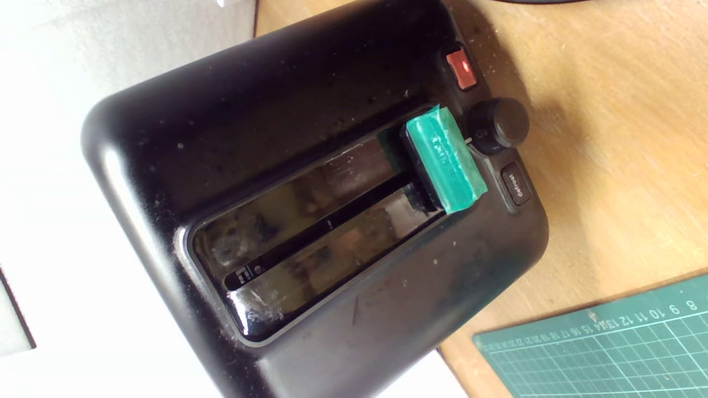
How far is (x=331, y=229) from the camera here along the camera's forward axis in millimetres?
194

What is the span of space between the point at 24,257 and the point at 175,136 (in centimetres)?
47.7

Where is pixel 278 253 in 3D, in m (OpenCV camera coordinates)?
(-0.029, 0.020, 0.183)

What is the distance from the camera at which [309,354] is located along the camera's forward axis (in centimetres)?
18.8

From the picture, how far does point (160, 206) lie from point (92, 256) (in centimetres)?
43.9

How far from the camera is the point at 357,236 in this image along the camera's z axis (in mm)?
200

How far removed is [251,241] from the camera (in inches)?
7.08

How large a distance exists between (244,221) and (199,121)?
4.7 cm

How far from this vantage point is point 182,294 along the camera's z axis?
6.79 inches

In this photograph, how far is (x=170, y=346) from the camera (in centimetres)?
51.4

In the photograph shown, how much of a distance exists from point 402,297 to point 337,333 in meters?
0.040

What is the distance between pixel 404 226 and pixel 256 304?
83mm

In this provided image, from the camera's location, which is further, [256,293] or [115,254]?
[115,254]

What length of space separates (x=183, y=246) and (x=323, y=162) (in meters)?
0.073

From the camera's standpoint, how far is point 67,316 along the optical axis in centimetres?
50.0

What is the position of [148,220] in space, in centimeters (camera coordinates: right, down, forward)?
(-7.9, 0.5, 16.9)

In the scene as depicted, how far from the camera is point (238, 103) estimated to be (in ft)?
0.609

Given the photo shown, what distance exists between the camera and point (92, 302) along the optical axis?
512 mm

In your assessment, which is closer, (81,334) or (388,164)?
(388,164)

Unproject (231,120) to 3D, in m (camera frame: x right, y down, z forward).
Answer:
(-0.049, -0.039, 0.183)
